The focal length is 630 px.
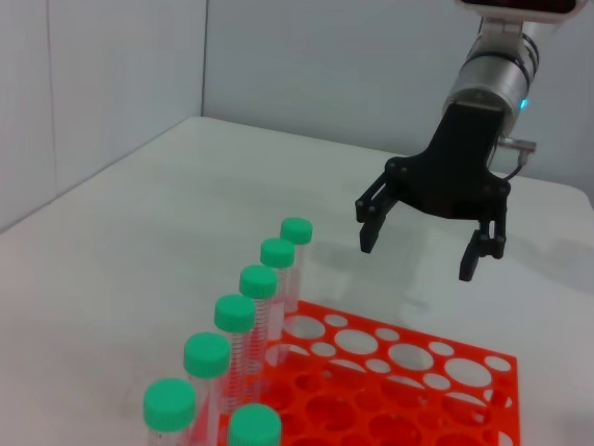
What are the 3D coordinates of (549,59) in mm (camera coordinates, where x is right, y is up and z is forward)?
(338, 218, 867)

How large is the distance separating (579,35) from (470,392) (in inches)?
25.03

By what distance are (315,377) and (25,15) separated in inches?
15.88

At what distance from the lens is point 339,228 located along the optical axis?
2.262ft

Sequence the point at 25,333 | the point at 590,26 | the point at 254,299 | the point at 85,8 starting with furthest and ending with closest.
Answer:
1. the point at 590,26
2. the point at 85,8
3. the point at 25,333
4. the point at 254,299

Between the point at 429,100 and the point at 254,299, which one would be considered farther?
the point at 429,100

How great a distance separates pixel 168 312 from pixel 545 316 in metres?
0.339

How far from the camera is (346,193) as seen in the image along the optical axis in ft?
2.559

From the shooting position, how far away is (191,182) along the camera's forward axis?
0.744m

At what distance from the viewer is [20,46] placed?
0.554 metres

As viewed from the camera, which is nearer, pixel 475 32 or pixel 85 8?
pixel 85 8

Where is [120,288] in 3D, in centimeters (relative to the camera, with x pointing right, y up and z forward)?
(-14.8, -5.5, 52.8)

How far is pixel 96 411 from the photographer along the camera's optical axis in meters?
0.402

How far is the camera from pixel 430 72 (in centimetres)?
90.2

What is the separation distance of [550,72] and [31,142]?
2.179 ft

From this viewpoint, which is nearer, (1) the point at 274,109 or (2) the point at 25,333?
(2) the point at 25,333

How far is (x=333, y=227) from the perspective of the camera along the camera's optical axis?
0.687 metres

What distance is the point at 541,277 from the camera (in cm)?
65.1

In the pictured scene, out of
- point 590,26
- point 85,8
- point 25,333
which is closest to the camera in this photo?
point 25,333

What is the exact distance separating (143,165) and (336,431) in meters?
0.507

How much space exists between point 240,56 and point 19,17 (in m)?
0.430

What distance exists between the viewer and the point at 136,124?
31.22 inches

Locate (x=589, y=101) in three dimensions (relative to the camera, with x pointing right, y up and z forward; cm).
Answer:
(39.7, 16.5, 88.1)
